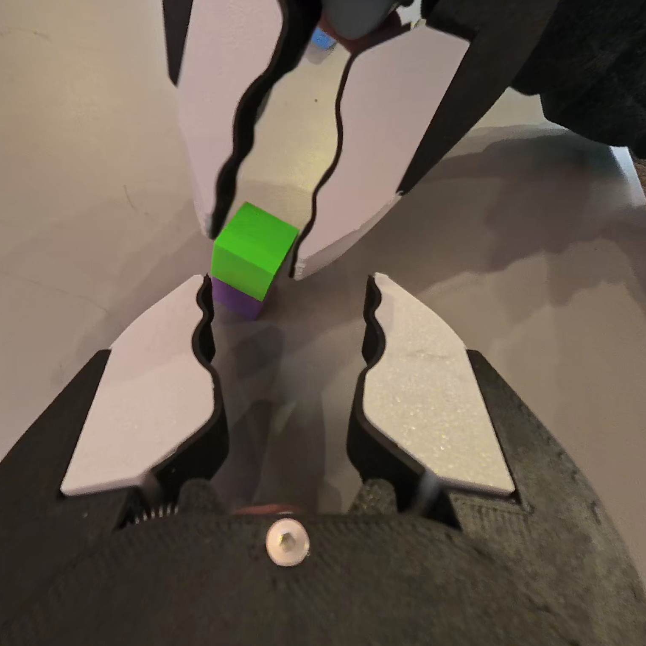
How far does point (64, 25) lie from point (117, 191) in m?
0.144

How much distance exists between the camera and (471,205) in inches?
10.09

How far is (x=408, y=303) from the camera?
0.111 metres

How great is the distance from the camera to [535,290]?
0.242 m

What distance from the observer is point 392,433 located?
0.234 feet

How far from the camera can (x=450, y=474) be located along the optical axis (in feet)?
0.215

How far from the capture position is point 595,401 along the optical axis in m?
0.221

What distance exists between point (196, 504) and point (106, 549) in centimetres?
1.3

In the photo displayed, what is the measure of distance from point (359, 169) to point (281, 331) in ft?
0.299

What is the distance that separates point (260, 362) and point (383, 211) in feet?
0.296

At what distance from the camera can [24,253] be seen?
0.145m

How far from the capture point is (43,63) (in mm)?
186

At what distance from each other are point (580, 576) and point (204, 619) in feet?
0.172

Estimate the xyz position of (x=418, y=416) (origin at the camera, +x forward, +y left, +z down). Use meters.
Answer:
(0.075, -0.019, 0.019)

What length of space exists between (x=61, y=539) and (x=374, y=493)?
0.050 meters

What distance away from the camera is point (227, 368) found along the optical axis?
0.158 metres

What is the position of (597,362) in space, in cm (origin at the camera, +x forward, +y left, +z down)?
(23.4, -17.0, 2.3)

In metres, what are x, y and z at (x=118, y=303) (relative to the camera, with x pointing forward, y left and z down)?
(0.152, 0.097, -0.010)
